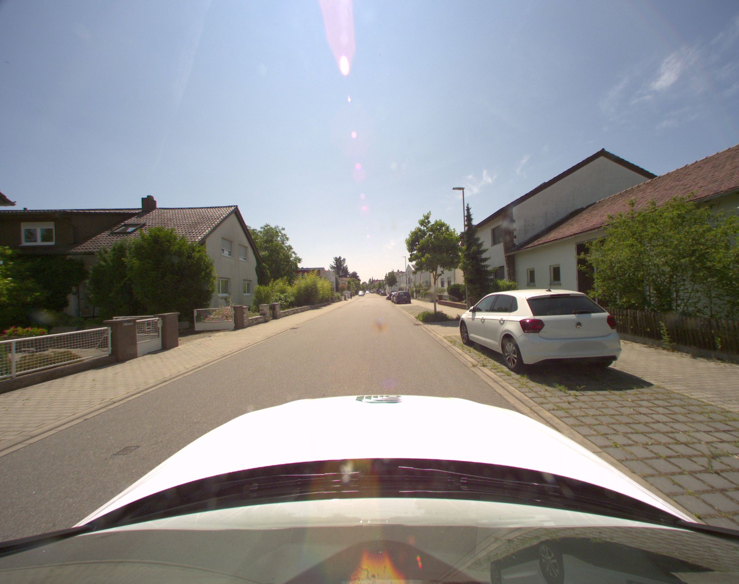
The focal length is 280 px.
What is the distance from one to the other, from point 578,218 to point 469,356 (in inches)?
535

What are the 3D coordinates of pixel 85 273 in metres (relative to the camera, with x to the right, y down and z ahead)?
(-16.30, -0.95, 15.61)

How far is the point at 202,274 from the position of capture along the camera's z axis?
13.5 m

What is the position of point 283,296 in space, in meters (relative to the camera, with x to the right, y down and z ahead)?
(-7.99, 0.58, 24.19)

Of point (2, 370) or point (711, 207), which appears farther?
point (711, 207)

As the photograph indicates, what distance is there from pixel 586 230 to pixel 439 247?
5.97 metres

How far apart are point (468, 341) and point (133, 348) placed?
870 cm

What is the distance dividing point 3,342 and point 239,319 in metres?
6.98

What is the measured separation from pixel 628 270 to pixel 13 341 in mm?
12843

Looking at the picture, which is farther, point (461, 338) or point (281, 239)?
point (281, 239)

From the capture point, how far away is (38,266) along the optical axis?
14717mm

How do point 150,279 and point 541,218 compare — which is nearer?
point 150,279

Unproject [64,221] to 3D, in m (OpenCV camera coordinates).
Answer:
(-17.37, -3.81, 15.48)

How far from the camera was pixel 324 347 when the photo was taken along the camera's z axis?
7.62m

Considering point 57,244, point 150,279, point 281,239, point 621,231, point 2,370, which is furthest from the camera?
point 281,239

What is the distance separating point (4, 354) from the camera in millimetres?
5535

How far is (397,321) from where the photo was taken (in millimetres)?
13250

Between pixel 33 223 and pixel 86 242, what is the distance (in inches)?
111

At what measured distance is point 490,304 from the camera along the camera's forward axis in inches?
238

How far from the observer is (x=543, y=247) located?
49.0ft

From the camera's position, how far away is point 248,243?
2394 cm

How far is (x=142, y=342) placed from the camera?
7463mm

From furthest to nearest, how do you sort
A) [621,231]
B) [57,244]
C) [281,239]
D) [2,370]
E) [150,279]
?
[281,239], [57,244], [150,279], [621,231], [2,370]
